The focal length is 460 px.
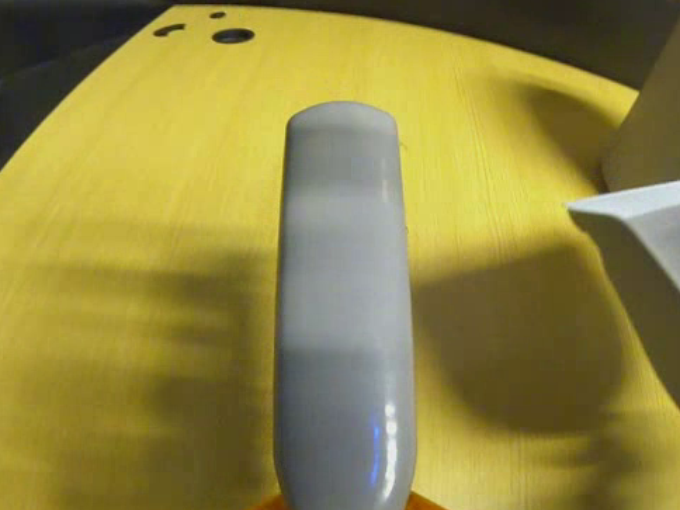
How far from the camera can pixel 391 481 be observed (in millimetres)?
91

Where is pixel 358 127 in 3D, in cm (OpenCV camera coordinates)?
(0.6, -4.4, 13.2)

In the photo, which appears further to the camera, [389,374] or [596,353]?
[596,353]

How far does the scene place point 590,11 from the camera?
469mm

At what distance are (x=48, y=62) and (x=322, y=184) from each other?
2.146ft

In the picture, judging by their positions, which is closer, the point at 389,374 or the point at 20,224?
the point at 389,374

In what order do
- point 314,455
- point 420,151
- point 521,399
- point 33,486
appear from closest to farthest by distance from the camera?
point 314,455, point 33,486, point 521,399, point 420,151

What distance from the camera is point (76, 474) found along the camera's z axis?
0.595ft

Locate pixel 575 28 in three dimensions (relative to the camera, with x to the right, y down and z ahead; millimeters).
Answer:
(333, -380, 508)

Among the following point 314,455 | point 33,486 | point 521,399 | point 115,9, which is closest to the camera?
point 314,455

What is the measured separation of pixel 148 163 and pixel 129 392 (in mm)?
207

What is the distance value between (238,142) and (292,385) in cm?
30.0

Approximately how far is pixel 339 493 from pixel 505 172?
0.350 m

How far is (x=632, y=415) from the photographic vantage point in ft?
0.774

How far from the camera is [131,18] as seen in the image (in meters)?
0.560

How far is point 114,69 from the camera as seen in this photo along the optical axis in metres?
0.432

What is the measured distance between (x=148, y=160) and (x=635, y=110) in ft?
1.430

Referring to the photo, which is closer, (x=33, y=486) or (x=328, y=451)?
(x=328, y=451)

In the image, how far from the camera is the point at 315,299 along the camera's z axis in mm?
109

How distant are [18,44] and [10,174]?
12.93 inches

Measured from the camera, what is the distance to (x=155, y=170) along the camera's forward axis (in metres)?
0.327

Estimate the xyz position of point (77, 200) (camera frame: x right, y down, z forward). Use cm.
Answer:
(-20.0, -5.1, 30.1)

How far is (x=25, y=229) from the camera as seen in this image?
0.279 m
